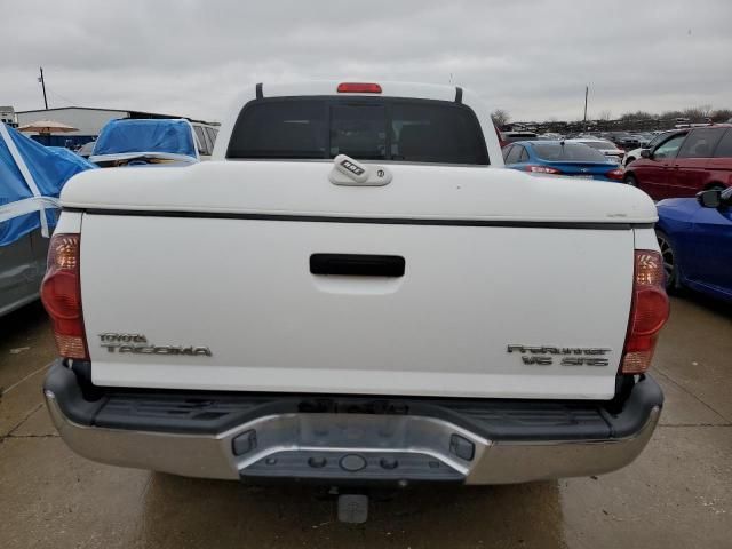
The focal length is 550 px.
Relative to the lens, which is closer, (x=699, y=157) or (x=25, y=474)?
(x=25, y=474)

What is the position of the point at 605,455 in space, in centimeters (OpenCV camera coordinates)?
(84, 63, 192)

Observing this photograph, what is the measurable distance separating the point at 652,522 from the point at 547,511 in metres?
0.47

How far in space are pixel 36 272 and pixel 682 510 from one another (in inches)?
199

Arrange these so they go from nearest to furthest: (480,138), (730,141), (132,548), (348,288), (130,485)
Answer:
(348,288)
(132,548)
(130,485)
(480,138)
(730,141)

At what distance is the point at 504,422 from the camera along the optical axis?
1.90 metres

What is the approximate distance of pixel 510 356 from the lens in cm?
191

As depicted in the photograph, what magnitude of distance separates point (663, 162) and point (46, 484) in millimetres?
10341

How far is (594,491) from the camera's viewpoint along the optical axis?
279 centimetres

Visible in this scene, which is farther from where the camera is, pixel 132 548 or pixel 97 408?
pixel 132 548

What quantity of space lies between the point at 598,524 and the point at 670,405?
5.00 feet

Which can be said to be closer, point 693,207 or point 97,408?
point 97,408

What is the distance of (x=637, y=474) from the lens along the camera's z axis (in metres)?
2.93

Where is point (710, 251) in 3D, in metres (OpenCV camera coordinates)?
(3.24, -0.22, 5.16)

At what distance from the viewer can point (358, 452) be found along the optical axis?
1.91 meters

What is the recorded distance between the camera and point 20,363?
434 centimetres

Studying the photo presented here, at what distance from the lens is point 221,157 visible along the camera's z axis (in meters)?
3.46

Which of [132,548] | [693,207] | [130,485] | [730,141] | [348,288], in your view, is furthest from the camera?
[730,141]

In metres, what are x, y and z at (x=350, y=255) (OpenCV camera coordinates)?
(-0.05, -0.06, 1.83)

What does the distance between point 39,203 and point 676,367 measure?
17.8 feet

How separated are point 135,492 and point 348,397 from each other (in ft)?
4.82

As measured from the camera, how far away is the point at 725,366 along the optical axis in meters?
4.30

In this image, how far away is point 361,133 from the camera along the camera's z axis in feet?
11.9
